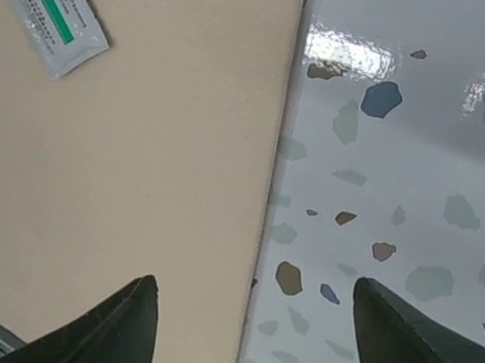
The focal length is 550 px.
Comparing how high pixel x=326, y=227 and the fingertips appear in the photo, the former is higher.
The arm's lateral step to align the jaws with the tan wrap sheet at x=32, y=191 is 13 cm to the left.
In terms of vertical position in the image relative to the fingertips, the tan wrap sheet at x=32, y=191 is further up.
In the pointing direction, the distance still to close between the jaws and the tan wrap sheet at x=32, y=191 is 14 cm.
